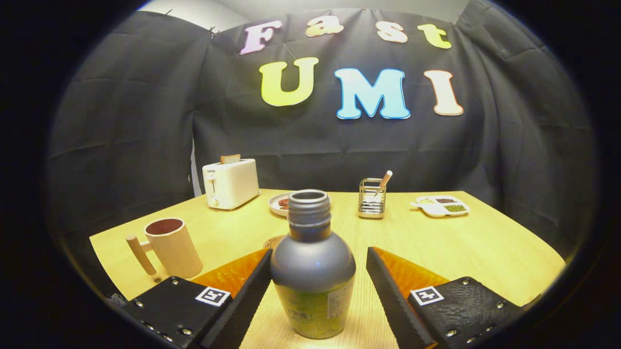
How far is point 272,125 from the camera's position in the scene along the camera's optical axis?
2.897 feet

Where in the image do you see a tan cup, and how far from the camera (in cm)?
[173, 247], 22.2 cm

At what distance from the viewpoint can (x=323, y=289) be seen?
98 millimetres

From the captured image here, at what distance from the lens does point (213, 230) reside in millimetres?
437

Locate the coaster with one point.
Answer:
(273, 243)

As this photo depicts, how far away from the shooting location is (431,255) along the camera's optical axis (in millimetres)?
266

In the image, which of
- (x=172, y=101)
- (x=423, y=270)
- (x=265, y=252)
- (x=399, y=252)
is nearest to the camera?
(x=423, y=270)

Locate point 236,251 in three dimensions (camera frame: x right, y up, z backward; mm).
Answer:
(-154, -179, -333)

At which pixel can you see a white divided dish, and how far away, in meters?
[440,206], 0.440 meters

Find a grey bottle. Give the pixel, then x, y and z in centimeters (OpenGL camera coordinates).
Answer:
(312,267), at (0.0, -6.5, -10.3)

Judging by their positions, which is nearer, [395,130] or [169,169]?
[395,130]

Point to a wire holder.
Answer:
[373, 197]

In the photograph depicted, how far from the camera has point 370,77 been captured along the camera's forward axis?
718 mm

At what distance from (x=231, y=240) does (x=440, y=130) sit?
887 mm

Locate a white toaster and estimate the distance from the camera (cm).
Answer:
(231, 182), 57.6 cm

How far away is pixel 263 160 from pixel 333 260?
0.866 m

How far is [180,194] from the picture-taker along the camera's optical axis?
38.03 inches

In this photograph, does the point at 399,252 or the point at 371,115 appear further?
the point at 371,115

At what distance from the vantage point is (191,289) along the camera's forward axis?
6.6 centimetres

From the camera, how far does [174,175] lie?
92.7 cm

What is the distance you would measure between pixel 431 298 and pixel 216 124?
1.190 meters

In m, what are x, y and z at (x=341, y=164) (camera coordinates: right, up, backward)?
(0.134, 0.050, -0.808)

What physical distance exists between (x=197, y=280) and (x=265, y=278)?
5.2cm
